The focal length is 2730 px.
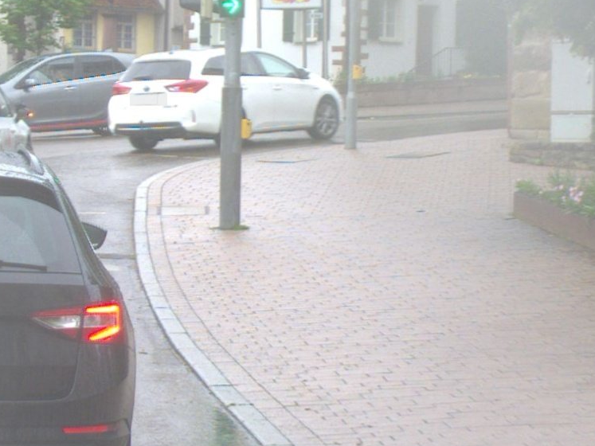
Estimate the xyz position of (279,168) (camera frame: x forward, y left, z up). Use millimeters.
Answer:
(34982, 225, 690)

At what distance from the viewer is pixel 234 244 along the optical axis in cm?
2697

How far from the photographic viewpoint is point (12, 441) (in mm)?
9724

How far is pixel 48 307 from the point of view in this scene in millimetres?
9751

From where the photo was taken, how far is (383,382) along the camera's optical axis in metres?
16.4

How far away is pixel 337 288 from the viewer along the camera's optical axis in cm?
2236

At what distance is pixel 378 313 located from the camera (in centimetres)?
2046

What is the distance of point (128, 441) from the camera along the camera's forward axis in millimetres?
9890

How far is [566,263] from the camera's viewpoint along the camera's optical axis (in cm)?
2367

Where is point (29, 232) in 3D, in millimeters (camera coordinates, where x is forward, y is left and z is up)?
(9787, 961, -32)

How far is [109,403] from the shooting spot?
32.3 ft
